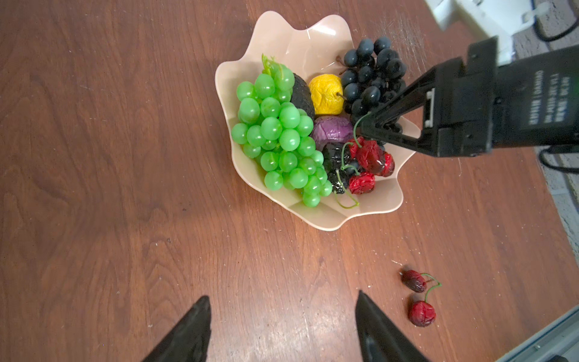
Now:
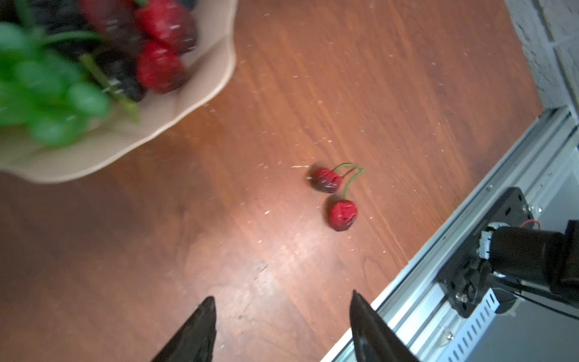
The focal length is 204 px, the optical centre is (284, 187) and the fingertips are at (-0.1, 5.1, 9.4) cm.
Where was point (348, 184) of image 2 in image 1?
[428, 291]
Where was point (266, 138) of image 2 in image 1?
[380, 234]
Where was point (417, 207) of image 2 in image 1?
[475, 335]
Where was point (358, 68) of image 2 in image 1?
[445, 211]
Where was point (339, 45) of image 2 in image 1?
[436, 192]
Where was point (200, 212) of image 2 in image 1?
[330, 267]
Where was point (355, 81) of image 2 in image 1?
[442, 219]
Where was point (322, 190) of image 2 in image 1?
[410, 287]
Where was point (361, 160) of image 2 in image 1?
[438, 276]
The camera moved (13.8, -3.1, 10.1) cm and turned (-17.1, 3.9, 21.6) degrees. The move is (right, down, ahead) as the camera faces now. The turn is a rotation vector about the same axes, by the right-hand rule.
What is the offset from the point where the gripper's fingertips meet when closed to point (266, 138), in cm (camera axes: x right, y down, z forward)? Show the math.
Same point in image 1: (380, 234)
Lens distortion: small
With the camera's turn undone = (380, 234) rotated by (17.1, -3.9, -21.6) degrees = (363, 138)
Disparity in x = 363 - 266 = 97 px
Pixels from centre = 363 - 284 = 79 px
Depth = (focal length * move right - pixels from centre * move ahead) / disparity = (204 * 13.8 - 79 * 10.1) / 97 = (2815.2 - 797.9) / 97 = 2017.3 / 97 = 20.8 cm
Right of the camera ≈ -1.9 cm
Down from the camera ≈ -4.7 cm
From the fingertips = (right, down, depth) - fingertips = (-1.9, -4.7, 20.8) - (-0.1, 5.1, 9.4) = (-1.8, -9.8, 11.4) cm
Between the fingers? no
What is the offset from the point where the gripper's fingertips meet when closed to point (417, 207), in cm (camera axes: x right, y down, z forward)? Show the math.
Same point in image 1: (475, 335)
Lens distortion: small
With the camera's turn undone = (475, 335) rotated by (17.1, -3.9, -21.6) degrees = (457, 191)
Disparity in x = 457 - 417 = 40 px
Pixels from centre = 457 - 284 = 173 px
Depth = (focal length * move right - pixels from centre * move ahead) / disparity = (204 * 13.8 - 173 * 10.1) / 40 = (2815.2 - 1747.3) / 40 = 1067.9 / 40 = 26.7 cm
Right of the camera = (x - centre x) * depth / focal length = (417 - 284) * 26.7 / 204 = 17.4 cm
Down from the camera = (y - centre y) * depth / focal length = (207 - 187) * 26.7 / 204 = 2.6 cm
From the fingertips = (right, down, depth) - fingertips = (17.4, 2.6, 26.7) - (-0.1, 5.1, 9.4) = (17.5, -2.5, 17.3) cm
Between the fingers? no
